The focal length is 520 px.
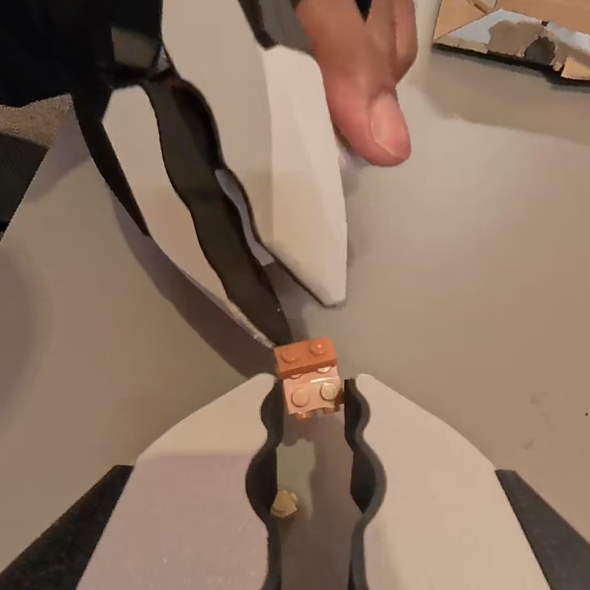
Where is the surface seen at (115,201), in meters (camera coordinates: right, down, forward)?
(-0.081, -0.037, 0.254)

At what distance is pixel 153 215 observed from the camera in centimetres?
17.0

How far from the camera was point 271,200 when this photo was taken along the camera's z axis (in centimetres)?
12.9

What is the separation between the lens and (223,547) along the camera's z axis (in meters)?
0.072

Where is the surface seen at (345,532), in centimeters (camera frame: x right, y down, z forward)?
(1.7, 8.0, 15.9)

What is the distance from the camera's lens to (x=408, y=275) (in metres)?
0.230

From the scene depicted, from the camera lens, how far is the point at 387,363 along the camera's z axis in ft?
0.660

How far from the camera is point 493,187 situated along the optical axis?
263 mm

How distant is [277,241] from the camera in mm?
130

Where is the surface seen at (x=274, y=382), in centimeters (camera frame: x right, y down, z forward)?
(-0.5, 2.1, 11.8)

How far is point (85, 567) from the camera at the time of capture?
69 mm

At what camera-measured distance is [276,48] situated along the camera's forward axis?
0.128m
